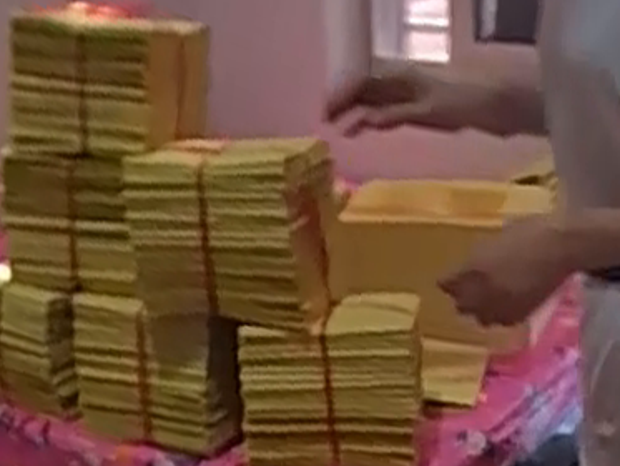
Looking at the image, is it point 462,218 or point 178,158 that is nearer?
point 178,158

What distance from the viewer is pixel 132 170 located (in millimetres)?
1221

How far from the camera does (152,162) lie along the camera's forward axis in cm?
119.7

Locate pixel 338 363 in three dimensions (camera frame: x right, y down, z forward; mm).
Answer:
(27, 124, 1192)

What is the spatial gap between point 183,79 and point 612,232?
463 mm

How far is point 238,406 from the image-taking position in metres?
1.248

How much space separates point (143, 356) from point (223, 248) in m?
0.173

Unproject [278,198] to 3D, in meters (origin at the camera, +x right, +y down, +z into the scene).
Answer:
(-0.027, -0.030, 1.114)

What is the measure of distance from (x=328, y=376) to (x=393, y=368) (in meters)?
0.064

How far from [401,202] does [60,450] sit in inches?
20.96

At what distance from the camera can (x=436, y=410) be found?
4.334 ft

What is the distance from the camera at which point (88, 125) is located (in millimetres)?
1268

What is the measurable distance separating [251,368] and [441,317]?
0.320m

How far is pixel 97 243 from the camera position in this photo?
1.282 meters

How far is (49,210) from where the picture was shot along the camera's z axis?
1.318 meters

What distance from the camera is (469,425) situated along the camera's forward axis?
130.1cm

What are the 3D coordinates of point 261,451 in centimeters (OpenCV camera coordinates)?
(-4.8, 21.8, 125.2)

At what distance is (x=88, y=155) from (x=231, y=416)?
29.6cm

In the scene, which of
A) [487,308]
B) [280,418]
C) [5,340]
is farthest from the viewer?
[5,340]

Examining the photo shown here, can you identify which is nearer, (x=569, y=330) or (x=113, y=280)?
(x=113, y=280)

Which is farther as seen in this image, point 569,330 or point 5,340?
point 569,330

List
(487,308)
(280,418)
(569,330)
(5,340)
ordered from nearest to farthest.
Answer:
(487,308) < (280,418) < (5,340) < (569,330)

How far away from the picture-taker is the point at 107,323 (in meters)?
1.290
